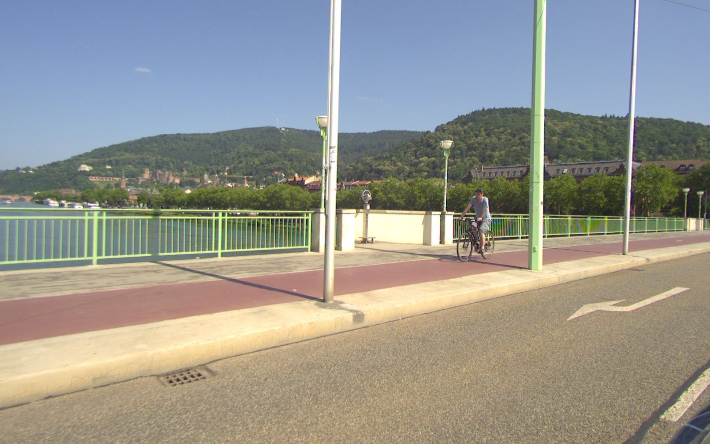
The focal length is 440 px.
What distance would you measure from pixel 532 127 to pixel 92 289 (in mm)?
9079

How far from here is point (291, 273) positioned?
8081 millimetres

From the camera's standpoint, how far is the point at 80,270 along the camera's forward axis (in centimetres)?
757

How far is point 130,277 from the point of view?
7107mm

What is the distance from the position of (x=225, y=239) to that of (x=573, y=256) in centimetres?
951

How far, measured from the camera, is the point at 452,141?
49.1 ft

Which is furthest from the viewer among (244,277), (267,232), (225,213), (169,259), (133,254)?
(267,232)

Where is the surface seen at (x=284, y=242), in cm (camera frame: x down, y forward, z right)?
(49, 1099, -179)

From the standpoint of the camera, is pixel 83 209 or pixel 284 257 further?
pixel 284 257

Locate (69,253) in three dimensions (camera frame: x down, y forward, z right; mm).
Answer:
(560, 7924, -5252)

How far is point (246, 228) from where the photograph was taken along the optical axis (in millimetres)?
10267

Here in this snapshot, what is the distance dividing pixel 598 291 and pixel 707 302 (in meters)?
1.60

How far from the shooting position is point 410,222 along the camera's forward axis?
14.7m

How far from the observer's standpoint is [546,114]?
9.92m

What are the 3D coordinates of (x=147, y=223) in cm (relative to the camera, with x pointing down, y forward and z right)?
(3, 872, -420)

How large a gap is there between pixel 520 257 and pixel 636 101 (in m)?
6.66

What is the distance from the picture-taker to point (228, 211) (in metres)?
9.95

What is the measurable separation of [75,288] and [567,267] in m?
9.92

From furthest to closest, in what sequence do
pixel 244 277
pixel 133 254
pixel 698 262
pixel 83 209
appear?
pixel 698 262
pixel 133 254
pixel 83 209
pixel 244 277

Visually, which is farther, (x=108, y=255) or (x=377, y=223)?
(x=377, y=223)

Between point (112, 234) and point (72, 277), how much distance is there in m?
1.48

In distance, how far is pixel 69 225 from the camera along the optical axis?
7.90m

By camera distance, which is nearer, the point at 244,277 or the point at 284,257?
the point at 244,277
